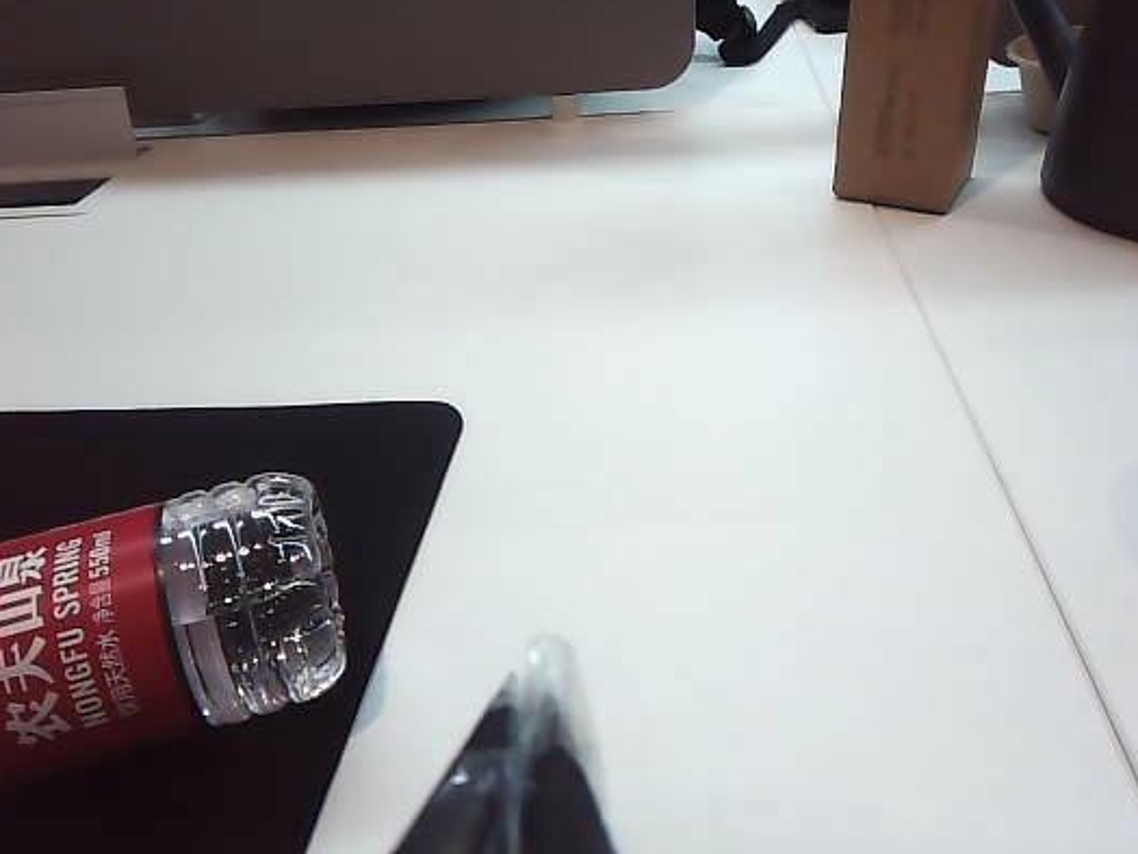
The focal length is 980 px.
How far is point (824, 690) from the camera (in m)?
0.278
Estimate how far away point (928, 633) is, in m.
0.293
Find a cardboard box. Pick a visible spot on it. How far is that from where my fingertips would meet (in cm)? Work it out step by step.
Where the fingertips would meet: at (525, 714), depth ≈ 9.6 cm
Cardboard box: at (920, 9), depth ≈ 51.2 cm
Forward = object depth − fingertip depth = 51.2 − 9.6 = 41.6 cm
Right of the fingertips ≈ 16.5 cm
Down from the fingertips ≈ -20.3 cm
Distance = √(forward² + right² + down²) = √(41.6² + 16.5² + (-20.3)²) = 49.1 cm
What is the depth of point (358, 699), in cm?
28.5
